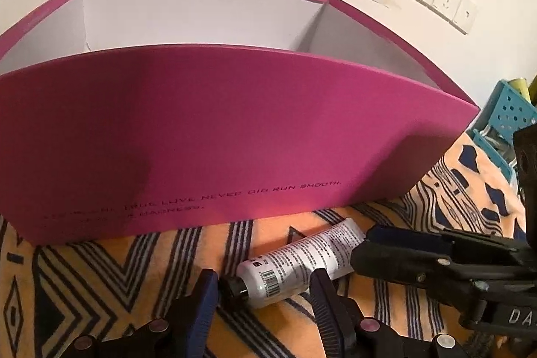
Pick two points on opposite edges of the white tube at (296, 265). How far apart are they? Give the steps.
True size ≈ 2.5 cm
Endpoints: (288, 244), (306, 288)
Size in the image = √((306 − 288)² + (288 − 244)²) = 48 px
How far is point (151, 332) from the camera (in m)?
0.070
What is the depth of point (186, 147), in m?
0.094
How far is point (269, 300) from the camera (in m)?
0.120
